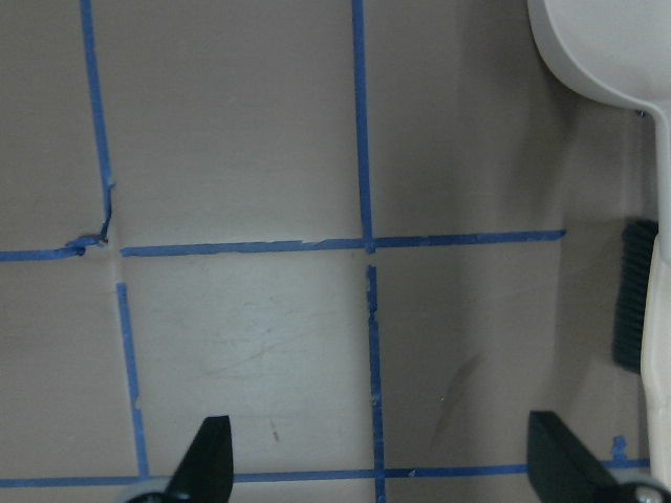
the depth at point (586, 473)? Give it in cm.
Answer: around 11.2 cm
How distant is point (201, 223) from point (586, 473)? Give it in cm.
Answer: around 41.3 cm
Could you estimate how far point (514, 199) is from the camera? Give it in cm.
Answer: around 46.2 cm
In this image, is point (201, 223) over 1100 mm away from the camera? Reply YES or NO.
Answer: NO
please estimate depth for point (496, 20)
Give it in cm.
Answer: around 44.1 cm
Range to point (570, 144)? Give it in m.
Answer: around 0.455 m
